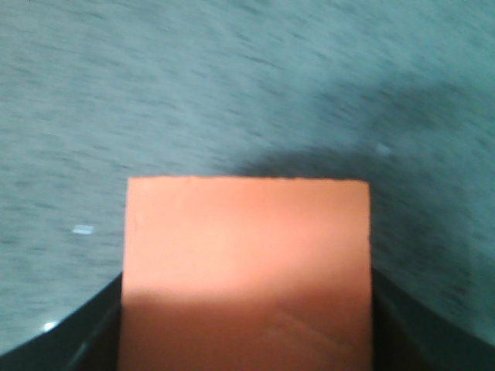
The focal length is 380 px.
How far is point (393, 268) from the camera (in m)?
0.164
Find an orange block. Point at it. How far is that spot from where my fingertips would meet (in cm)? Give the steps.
Where the fingertips would meet: at (254, 281), depth ≈ 11.7 cm
Orange block: at (248, 276), depth ≈ 7.8 cm
Ahead = object depth − fingertip depth = 7.8 − 11.7 = -3.9 cm
Right of the fingertips ≈ -0.2 cm
Down from the fingertips ≈ -1.1 cm
Straight-line distance = √(ahead² + right² + down²) = √((-3.9)² + (-0.2)² + (-1.1)²) = 4.1 cm
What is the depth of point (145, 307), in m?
0.078
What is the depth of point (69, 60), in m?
0.192
